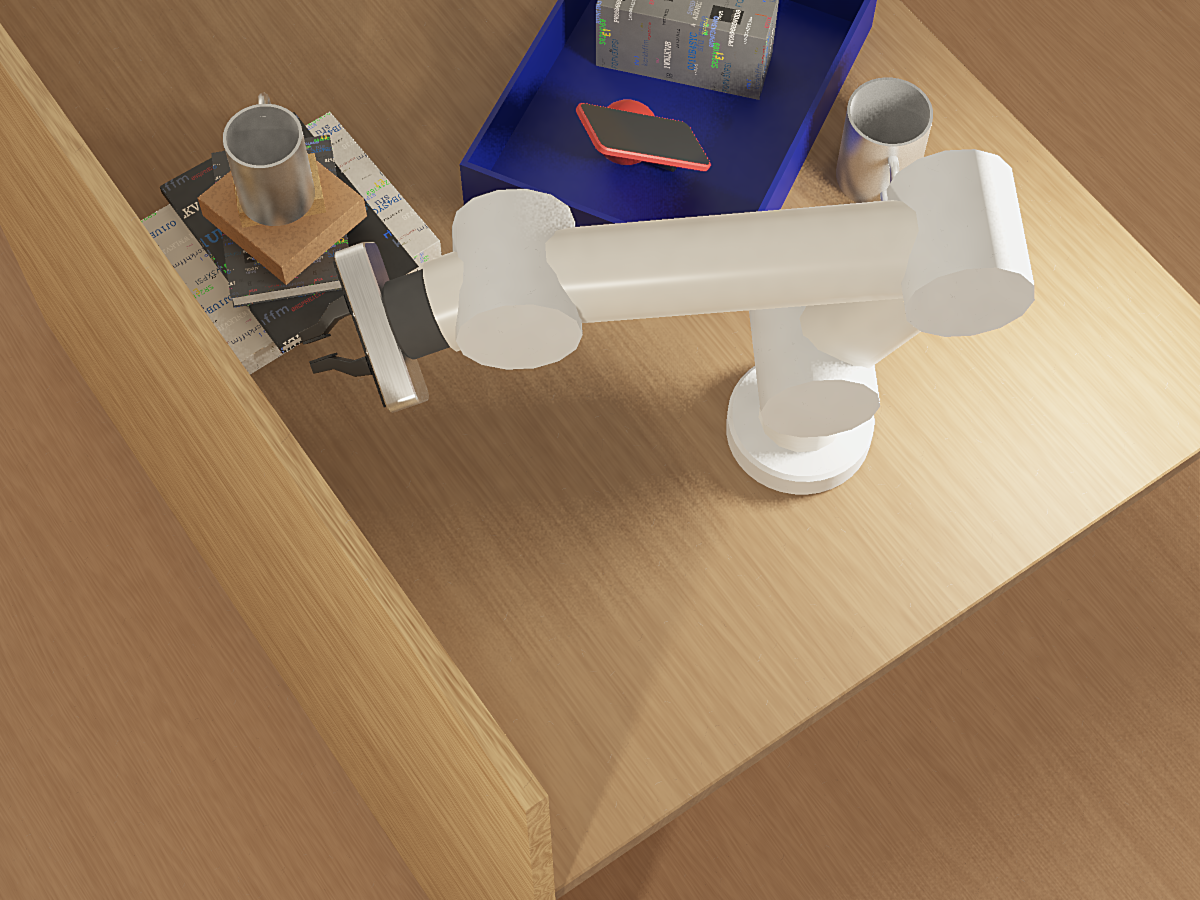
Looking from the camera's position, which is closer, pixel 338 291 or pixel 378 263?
pixel 378 263

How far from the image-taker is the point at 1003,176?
1.64 meters

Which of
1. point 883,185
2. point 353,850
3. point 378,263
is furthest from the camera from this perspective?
point 353,850

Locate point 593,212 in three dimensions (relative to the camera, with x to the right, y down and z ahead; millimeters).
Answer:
(-6, -235, 1961)

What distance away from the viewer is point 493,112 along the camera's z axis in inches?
79.44

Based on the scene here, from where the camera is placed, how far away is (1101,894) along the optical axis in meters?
2.54

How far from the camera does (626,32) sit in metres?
2.07

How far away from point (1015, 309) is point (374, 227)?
0.68m

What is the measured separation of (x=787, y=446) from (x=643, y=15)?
0.49 metres

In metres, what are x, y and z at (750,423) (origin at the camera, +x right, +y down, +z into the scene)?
(0.144, -0.025, 1.896)

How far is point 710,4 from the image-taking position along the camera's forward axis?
6.717 feet

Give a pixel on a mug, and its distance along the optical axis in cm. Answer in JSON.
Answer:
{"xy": [882, 122], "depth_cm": 206.0}

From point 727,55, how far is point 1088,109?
1240 millimetres

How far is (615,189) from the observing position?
6.762 ft

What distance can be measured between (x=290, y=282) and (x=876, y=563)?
0.63m

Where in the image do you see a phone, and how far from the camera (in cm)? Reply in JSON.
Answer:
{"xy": [642, 137], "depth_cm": 197.6}

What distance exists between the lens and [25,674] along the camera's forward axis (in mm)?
2676

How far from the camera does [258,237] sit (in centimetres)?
192.4
